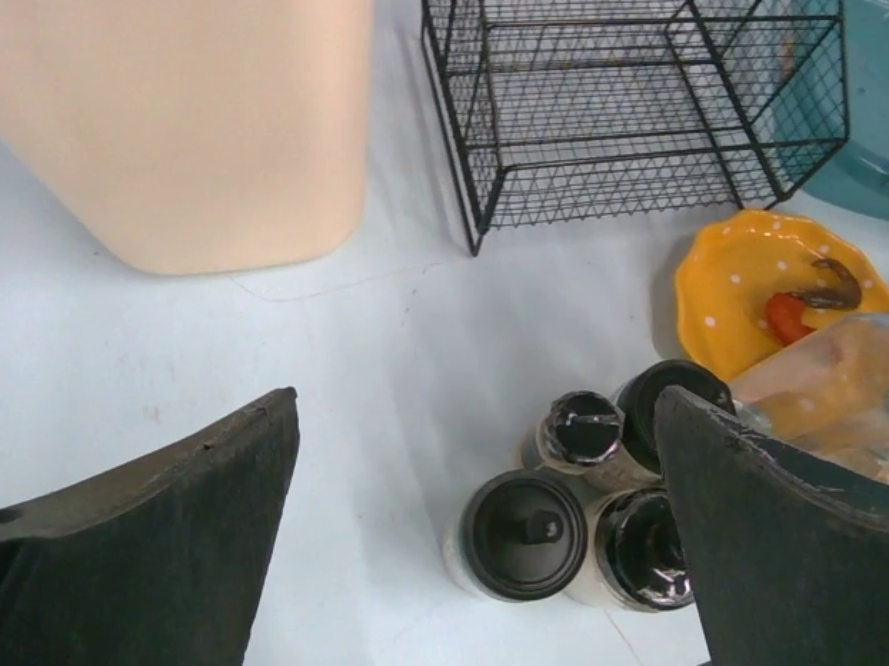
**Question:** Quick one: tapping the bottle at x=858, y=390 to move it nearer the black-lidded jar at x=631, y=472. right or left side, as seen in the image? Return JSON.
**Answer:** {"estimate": "right"}

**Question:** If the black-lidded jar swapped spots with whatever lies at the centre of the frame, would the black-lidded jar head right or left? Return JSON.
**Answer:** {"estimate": "left"}

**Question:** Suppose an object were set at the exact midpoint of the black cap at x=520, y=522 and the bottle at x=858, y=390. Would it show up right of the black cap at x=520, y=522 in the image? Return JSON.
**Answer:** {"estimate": "yes"}

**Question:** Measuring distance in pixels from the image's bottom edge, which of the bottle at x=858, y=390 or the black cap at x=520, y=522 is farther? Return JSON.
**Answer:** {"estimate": "the bottle"}

